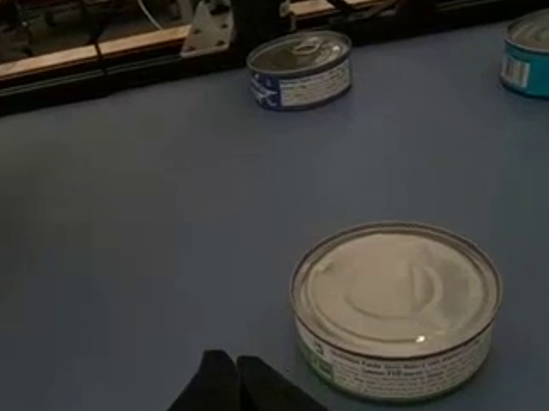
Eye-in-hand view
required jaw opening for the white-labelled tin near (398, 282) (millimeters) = 79
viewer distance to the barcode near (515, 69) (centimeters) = 38
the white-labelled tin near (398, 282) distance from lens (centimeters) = 24
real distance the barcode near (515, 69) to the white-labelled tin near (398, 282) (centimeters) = 25
